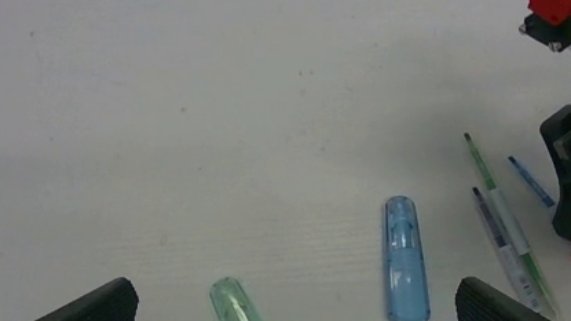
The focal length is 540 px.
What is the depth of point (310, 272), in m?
0.356
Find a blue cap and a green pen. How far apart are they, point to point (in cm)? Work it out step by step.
Blue cap: at (407, 295), depth ≈ 34.2 cm
Green pen: at (511, 223), depth ≈ 36.5 cm
Offset in the image plane ≈ 8.7 cm
Depth offset = 36.5 − 34.2 = 2.3 cm
Straight-line distance = √(offset in the image plane² + depth offset²) = √(8.7² + 2.3²) = 9.0 cm
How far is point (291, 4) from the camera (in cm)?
39.6
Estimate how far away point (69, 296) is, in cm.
34.4
